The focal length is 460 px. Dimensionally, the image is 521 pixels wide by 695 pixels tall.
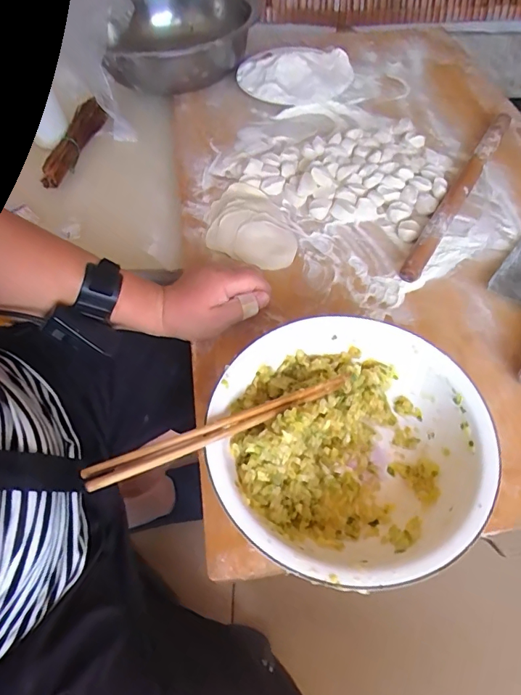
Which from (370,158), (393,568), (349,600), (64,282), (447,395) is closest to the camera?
(393,568)

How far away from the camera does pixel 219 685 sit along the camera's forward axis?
38.4 centimetres

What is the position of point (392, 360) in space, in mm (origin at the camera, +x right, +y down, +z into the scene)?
(123, 13, 430)

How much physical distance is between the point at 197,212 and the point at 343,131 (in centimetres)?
28.2

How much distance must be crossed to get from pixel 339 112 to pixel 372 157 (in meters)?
0.16

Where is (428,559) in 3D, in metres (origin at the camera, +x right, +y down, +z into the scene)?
(0.115, 0.146, 0.316)

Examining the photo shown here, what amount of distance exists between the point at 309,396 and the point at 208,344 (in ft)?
0.50

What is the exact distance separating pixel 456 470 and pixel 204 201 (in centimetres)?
47.3

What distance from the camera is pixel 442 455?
0.39 metres

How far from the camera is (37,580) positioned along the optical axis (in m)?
0.40

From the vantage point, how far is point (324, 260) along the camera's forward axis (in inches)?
22.73

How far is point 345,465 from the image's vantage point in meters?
0.41

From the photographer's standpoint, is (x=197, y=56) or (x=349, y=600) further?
(x=349, y=600)

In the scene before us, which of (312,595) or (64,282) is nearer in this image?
(64,282)

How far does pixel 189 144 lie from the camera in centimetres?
75.1

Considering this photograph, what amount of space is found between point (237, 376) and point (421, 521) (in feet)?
0.63

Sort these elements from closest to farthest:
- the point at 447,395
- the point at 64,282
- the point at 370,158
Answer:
the point at 447,395 < the point at 64,282 < the point at 370,158

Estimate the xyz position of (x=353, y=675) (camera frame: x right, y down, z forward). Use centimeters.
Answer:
(16.7, 59.3, 83.4)

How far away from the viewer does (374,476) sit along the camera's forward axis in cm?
40.8

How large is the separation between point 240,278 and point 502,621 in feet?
2.44

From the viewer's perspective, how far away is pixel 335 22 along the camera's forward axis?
143.8cm

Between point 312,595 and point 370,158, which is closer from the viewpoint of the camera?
point 370,158

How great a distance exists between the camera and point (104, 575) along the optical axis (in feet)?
1.48
